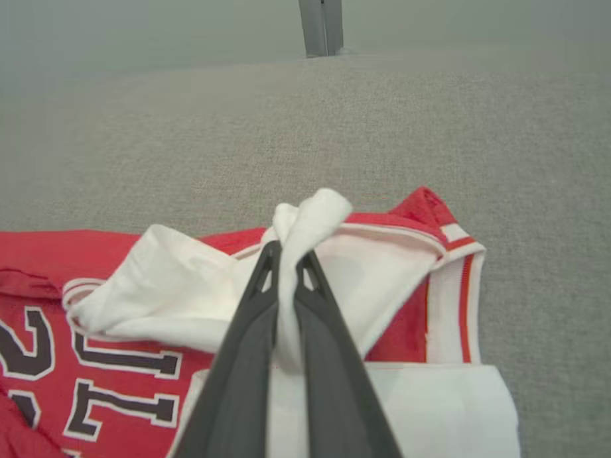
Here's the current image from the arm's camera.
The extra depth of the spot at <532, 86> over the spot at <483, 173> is 2 inches.
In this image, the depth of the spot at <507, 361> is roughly 6 inches.
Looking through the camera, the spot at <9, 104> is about 15 inches away.
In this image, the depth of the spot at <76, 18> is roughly 24 inches.
